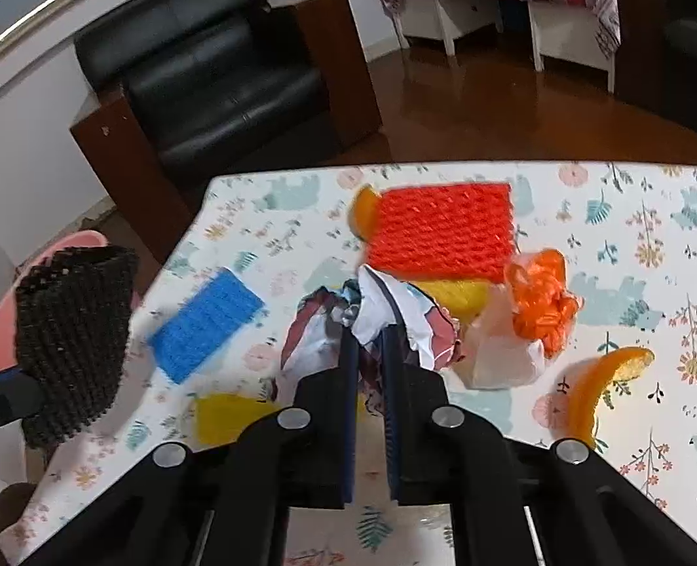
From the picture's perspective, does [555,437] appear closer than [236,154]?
Yes

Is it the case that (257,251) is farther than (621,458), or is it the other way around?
(257,251)

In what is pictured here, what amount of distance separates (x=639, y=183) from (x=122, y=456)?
1.372ft

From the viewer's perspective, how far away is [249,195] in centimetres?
37.5

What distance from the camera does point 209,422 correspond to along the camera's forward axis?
0.206 metres

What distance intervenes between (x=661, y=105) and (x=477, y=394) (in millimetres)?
1358

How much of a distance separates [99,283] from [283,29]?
122.5 centimetres

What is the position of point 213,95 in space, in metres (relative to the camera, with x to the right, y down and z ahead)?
(-0.453, -0.600, 1.170)

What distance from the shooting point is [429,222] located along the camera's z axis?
0.245 metres

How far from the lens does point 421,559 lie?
0.499 feet

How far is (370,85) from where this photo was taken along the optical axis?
1.213 metres

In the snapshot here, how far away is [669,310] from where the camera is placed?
0.183 meters

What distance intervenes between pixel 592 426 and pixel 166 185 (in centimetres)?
115.8

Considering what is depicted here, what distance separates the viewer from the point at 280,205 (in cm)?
35.4

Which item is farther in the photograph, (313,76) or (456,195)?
(313,76)

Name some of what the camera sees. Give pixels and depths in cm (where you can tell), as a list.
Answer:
- crumpled printed wrapper (366, 322): 12.5 cm
- floral tablecloth (694, 329): 16.8 cm
- orange bow (543, 306): 16.6 cm
- red foam net (445, 230)
- blue foam net (206, 322)

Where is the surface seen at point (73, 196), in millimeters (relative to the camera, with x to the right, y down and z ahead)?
(-1297, -360, 1545)

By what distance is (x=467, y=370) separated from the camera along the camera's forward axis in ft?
0.685
